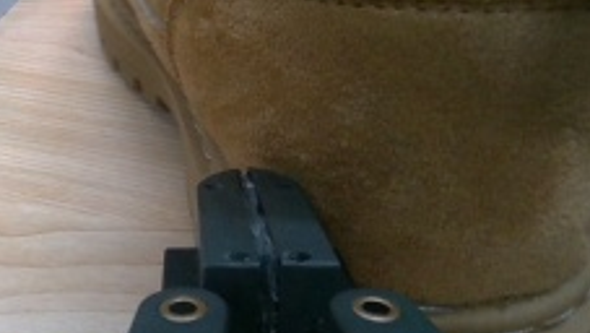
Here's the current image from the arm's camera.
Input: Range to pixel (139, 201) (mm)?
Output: Approx. 183 mm
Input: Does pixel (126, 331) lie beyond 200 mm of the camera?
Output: No
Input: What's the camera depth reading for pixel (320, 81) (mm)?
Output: Approx. 103 mm
